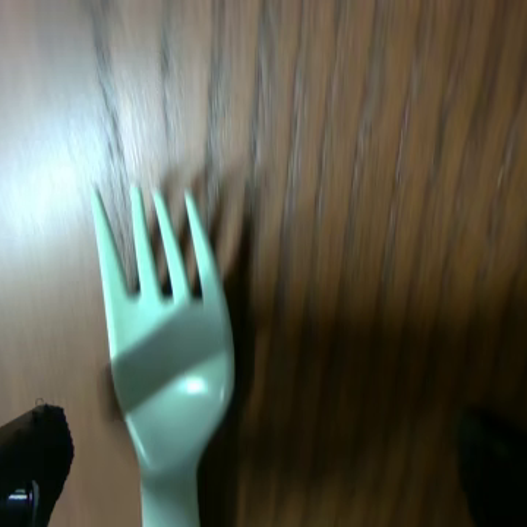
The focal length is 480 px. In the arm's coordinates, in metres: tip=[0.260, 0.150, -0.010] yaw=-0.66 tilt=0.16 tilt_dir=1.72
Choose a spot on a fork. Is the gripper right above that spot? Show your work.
Fork: pixel (172, 352)
Where the gripper would land: (257, 412)
Error right in the image ≈ -0.017 m
Error up in the image ≈ 0.015 m
Image right, in the arm's axes = (cos(yaw), sin(yaw)) = (cos(-0.66), sin(-0.66)) = (0.790, -0.613)
Image up, in the arm's axes = (-sin(yaw), cos(yaw)) = (0.613, 0.790)
Move = error right * image right + error up * image up = -0.017 * (0.790, -0.613) + 0.015 * (0.613, 0.790) = (-0.004, 0.022) m
New position = tip + move = (0.260, 0.150) + (-0.004, 0.022) = (0.256, 0.172) m
Length of the move = sqrt((-0.004)^2 + 0.022^2) = 0.022 m
Lined up (within 0.02 m)? 0.022 >= 0.02, so no
